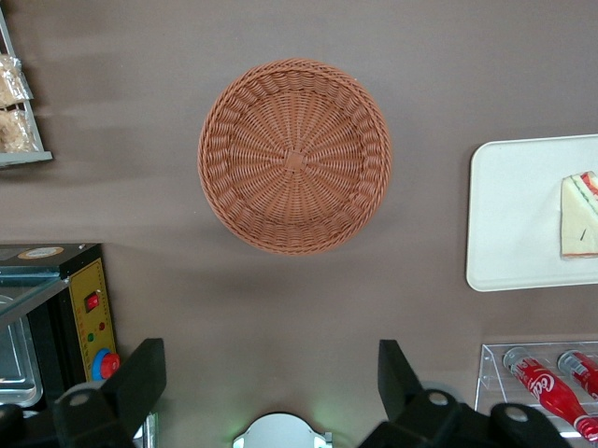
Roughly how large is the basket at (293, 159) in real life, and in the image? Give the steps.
Physical span ~ 29.0 cm
Opposite edges: (294, 59), (294, 254)
Apparent span = 254 - 59 = 195 px
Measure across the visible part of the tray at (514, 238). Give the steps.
Physical span ~ 26.5 cm
Opposite edges: (532, 140), (532, 287)
Apparent span = 287 - 140 = 147 px
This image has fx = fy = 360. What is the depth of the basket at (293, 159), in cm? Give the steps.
Depth = focal length * physical span / apparent span = 360 * 29.0 / 195 = 53.5 cm
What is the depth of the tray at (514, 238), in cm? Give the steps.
Depth = focal length * physical span / apparent span = 360 * 26.5 / 147 = 64.9 cm
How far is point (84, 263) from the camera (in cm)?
57.9
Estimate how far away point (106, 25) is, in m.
0.550
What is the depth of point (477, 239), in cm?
63.6
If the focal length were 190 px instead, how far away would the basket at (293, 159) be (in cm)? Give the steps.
Depth = focal length * physical span / apparent span = 190 * 29.0 / 195 = 28.3 cm
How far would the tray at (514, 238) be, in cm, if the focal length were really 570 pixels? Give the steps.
Depth = focal length * physical span / apparent span = 570 * 26.5 / 147 = 102.8 cm
